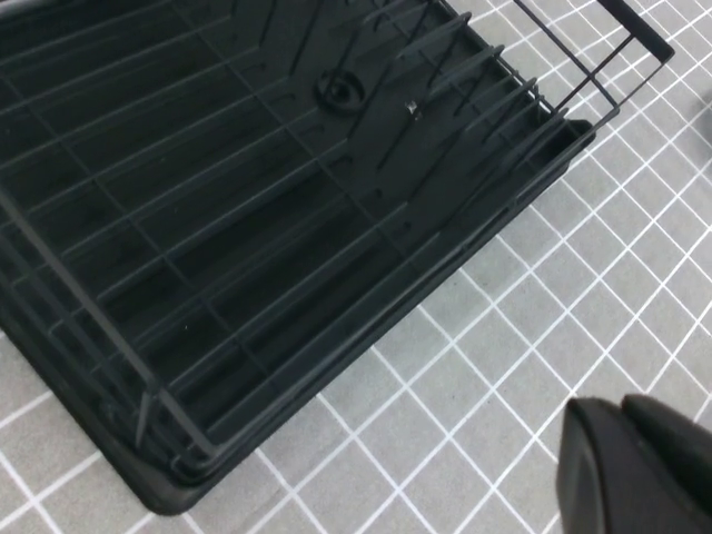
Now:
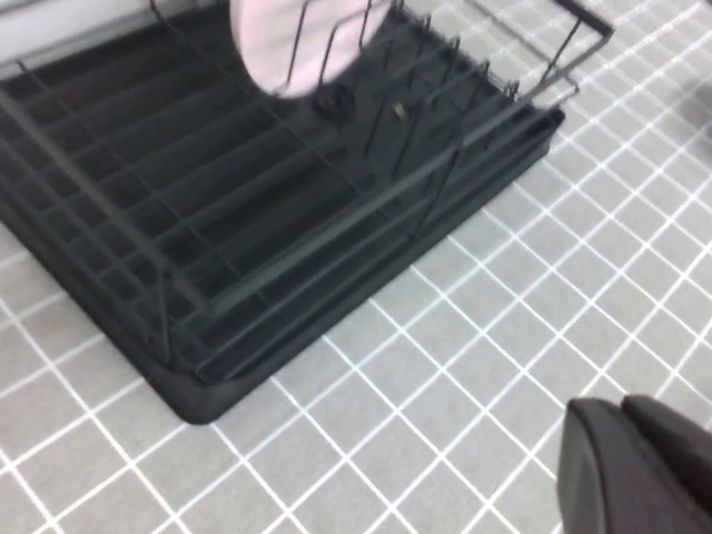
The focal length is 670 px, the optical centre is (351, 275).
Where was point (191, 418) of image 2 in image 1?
[160, 508]
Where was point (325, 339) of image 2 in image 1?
[320, 398]
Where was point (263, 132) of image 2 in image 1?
[253, 128]
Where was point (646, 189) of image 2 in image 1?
[665, 217]
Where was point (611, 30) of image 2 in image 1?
[669, 54]
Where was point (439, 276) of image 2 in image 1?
[449, 318]
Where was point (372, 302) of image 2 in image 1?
[374, 350]
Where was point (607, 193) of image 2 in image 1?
[626, 220]
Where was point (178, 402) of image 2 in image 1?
[144, 488]
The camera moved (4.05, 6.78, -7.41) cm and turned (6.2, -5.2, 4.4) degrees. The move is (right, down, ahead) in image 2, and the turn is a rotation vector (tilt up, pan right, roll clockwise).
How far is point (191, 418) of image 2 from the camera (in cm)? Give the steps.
Match in image 1: (160, 508)
Lens distortion: small
Corrected for the turn = (160, 508) rotated by (-6.2, 5.2, -4.4) degrees = (239, 599)
Parallax in y = 599 − 418 = 181 px
Pixels from centre = 599 − 275 = 324 px
Depth = (focal length × move down − pixels from centre × move ahead) / parallax = (670 × 6.78 − 324 × (-7.41)) / 181 = (4542.6 − (-2400.84)) / 181 = 6943.44 / 181 = 38.4 cm
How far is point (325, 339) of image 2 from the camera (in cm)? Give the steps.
Match in image 1: (320, 398)
Lens distortion: small
Corrected for the turn = (320, 398) rotated by (-6.2, 5.2, -4.4) degrees = (393, 475)
Parallax in y = 475 − 339 = 136 px
Pixels from centre = 475 − 275 = 200 px
Depth = (focal length × move down − pixels from centre × move ahead) / parallax = (670 × 6.78 − 200 × (-7.41)) / 136 = (4542.6 − (-1482)) / 136 = 6024.6 / 136 = 44.3 cm
